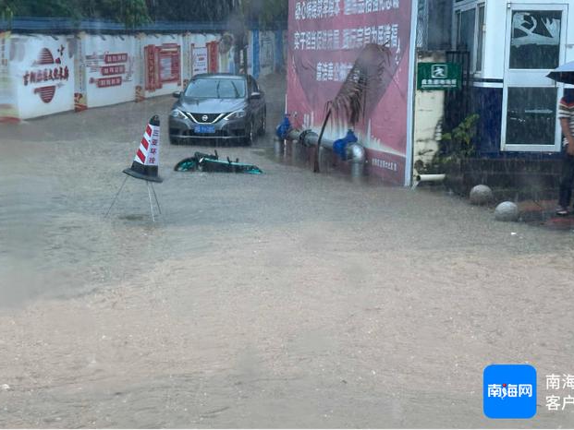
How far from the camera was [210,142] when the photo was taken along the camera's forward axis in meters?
18.9

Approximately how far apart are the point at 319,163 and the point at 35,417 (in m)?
11.5

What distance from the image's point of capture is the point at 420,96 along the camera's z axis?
12.6 meters

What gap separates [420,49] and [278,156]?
5.40 meters

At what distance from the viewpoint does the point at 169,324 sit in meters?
6.54

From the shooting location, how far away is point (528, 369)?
5.58m

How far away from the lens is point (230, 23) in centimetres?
3741

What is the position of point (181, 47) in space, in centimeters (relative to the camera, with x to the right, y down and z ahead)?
(-398, -634, 3431)

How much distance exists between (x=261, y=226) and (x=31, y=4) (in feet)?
25.6

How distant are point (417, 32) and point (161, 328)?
7.60 metres

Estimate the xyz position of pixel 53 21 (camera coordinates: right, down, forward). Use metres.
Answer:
(-6.13, -5.08, 23.79)

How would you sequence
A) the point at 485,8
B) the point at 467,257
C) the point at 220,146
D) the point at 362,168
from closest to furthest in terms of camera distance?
the point at 467,257 → the point at 485,8 → the point at 362,168 → the point at 220,146

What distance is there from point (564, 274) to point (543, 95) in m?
4.68

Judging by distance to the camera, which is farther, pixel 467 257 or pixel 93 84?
pixel 93 84

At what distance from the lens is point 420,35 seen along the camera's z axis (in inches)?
499

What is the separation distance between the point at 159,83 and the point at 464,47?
2093cm

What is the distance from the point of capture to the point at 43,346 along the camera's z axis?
6.07 metres

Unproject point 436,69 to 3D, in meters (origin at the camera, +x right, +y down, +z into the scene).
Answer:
(2.05, -2.00, 12.45)

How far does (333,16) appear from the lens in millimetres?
17079

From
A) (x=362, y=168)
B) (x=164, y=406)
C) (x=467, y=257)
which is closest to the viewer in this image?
(x=164, y=406)

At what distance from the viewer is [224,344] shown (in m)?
6.09

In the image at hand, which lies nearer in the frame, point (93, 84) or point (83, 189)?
point (83, 189)
